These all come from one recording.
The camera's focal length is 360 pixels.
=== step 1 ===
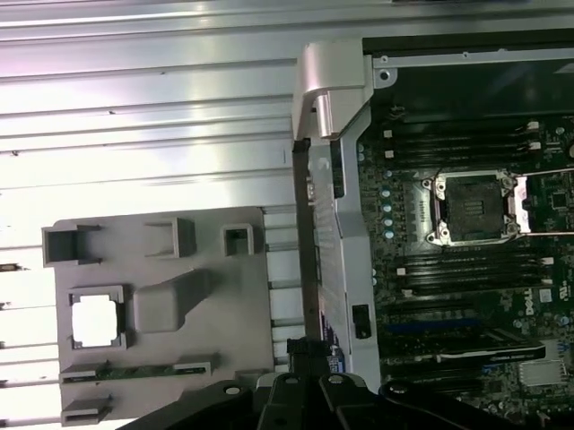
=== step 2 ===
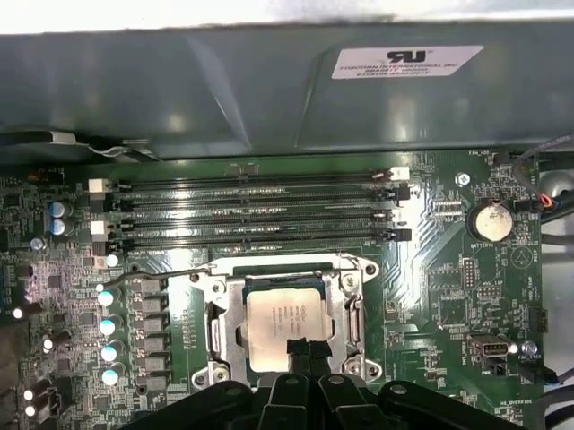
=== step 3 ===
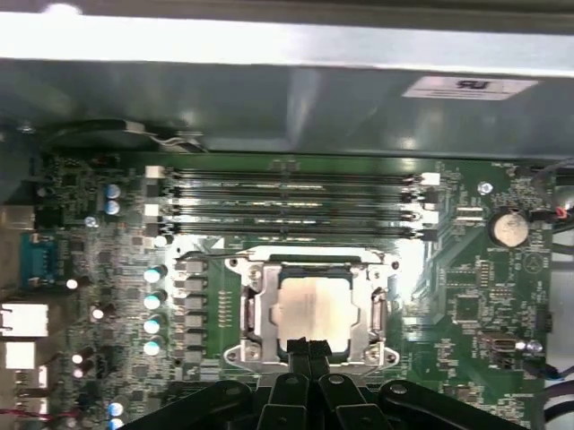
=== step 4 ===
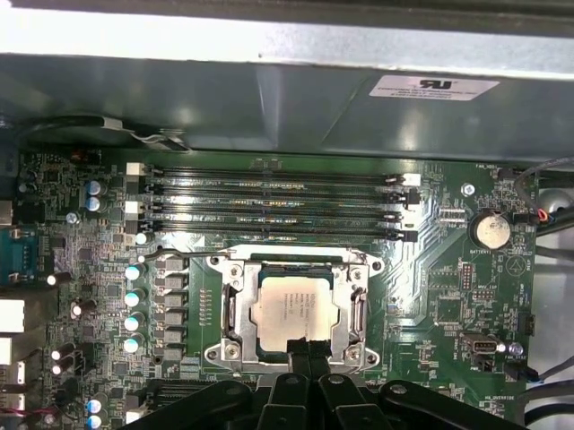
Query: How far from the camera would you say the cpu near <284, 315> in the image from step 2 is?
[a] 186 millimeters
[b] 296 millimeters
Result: a
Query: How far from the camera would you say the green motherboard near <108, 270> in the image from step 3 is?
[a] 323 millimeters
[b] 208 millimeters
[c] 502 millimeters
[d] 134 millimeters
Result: b
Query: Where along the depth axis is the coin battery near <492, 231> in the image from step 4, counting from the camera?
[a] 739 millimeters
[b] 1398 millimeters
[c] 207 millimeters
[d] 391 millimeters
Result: c
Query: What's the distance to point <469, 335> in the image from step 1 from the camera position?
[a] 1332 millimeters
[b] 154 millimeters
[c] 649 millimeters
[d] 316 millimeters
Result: d
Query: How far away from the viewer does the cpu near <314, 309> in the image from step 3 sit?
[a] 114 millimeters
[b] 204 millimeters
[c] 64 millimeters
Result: b
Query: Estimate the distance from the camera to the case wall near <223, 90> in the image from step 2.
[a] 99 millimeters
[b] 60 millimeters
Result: a
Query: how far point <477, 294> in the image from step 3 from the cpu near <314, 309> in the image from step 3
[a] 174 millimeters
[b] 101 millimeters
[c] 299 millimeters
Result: b
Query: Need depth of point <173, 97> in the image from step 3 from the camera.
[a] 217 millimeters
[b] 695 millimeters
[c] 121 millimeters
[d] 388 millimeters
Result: c
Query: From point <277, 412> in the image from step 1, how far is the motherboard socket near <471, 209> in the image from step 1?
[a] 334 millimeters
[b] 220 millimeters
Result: a
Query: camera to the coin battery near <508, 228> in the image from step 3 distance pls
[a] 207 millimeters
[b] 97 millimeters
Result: a
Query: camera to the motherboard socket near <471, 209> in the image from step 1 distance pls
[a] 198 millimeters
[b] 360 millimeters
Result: b
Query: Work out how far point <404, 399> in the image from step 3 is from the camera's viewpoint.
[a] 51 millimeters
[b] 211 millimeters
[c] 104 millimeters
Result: c
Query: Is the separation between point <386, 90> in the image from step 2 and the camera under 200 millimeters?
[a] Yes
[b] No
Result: a
